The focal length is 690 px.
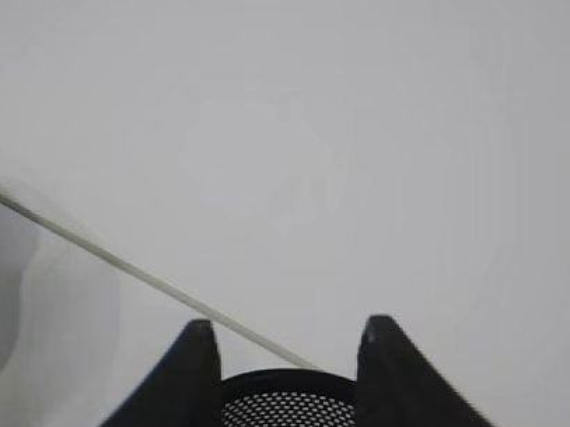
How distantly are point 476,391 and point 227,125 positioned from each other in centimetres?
21.9

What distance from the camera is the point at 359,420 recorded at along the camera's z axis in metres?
0.117

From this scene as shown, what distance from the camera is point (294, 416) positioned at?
7.47 inches

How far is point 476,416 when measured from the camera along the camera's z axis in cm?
8.7

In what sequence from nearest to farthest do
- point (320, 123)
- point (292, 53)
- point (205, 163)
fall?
point (205, 163) < point (320, 123) < point (292, 53)

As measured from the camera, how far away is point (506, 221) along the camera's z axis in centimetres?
38.4

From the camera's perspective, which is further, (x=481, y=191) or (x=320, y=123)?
(x=320, y=123)

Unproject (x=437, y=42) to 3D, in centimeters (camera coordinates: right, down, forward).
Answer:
(11.9, -13.3, 53.0)

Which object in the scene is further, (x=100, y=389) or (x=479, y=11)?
(x=479, y=11)

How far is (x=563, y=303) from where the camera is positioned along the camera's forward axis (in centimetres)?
34.3

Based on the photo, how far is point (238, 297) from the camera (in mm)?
328

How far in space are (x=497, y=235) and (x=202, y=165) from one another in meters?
0.170

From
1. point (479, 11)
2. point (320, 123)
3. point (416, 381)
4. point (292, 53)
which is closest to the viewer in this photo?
point (416, 381)

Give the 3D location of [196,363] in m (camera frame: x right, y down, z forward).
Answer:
(-0.013, 0.021, 0.100)

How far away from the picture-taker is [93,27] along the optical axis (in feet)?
1.642

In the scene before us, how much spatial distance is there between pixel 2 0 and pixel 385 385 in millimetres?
512

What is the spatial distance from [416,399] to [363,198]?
0.302 metres

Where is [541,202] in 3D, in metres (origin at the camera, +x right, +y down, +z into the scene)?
(0.149, -0.007, 0.399)

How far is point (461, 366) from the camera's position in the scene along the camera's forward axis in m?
0.310

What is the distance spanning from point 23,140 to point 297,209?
6.47 inches

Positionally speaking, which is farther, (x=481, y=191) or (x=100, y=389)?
(x=481, y=191)

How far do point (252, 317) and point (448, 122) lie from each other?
21.0 centimetres

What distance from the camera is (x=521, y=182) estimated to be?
412 millimetres
